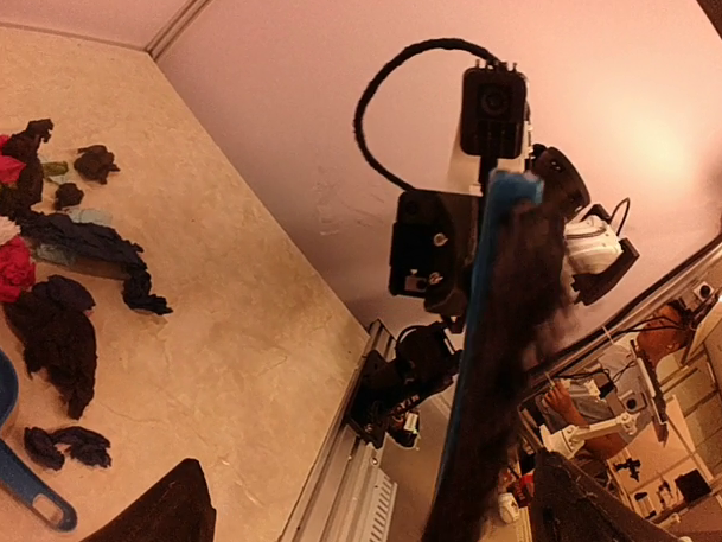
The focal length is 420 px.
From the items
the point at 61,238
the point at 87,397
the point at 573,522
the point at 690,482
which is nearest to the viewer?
the point at 573,522

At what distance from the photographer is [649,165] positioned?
0.62 meters

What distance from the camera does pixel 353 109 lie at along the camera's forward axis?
709mm

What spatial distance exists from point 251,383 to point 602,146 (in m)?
0.68

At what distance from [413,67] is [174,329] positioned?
22.32 inches

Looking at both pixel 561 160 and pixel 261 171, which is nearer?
pixel 561 160

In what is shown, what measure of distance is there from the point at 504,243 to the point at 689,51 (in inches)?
33.58

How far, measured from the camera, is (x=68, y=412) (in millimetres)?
237

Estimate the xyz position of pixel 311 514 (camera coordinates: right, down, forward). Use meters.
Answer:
(-0.050, 0.242, 0.368)

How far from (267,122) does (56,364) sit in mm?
621

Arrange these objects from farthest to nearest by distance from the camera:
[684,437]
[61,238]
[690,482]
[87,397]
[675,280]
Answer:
1. [684,437]
2. [690,482]
3. [675,280]
4. [61,238]
5. [87,397]

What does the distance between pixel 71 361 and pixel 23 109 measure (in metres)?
0.32

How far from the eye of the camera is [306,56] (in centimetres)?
69.7

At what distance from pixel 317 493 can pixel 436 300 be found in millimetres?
289

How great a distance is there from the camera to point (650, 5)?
52.8 centimetres

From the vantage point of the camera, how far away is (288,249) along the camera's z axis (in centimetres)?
69.1

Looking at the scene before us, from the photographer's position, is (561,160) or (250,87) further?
(250,87)

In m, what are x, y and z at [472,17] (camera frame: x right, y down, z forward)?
(0.191, -0.440, 0.617)

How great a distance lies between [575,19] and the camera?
57.6 centimetres

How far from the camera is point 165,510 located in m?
0.07

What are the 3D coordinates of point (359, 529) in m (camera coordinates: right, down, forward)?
(-0.002, 0.283, 0.400)

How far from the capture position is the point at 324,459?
0.44 metres

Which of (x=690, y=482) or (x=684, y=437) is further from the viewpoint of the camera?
(x=684, y=437)
